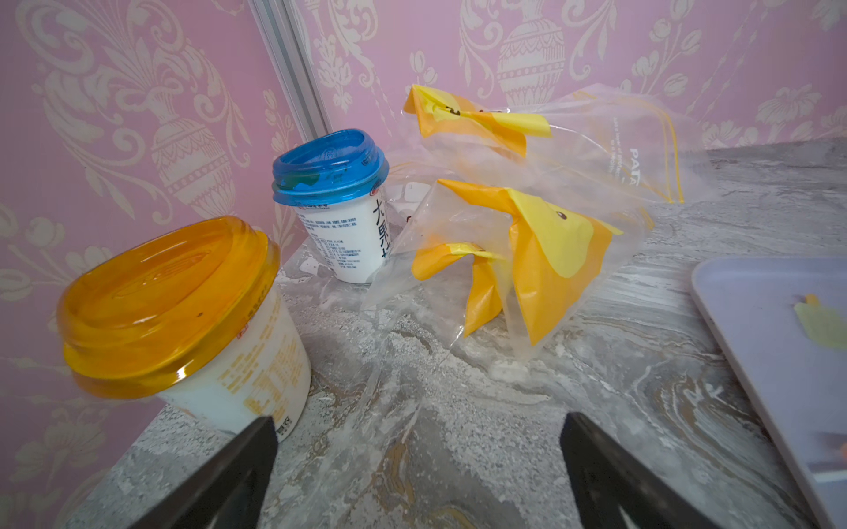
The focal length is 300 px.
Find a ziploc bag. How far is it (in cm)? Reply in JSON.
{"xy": [534, 219], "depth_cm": 16.1}
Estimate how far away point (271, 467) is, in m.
0.094
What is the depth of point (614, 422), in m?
0.158
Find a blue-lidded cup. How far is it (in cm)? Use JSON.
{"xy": [331, 175], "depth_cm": 21.6}
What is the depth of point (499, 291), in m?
0.189
